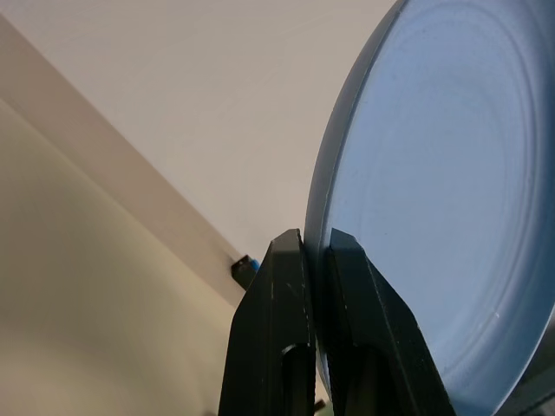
Prompt: What is the depth value of the point at <525, 29> (mm)?
Response: 151 millimetres

Prompt: So how far away from us is the point at <483, 261> in this picture (mm)?
Response: 186 millimetres

Prompt: camera to the point at <410, 261> distance pls
Use mm.
Response: 139 millimetres

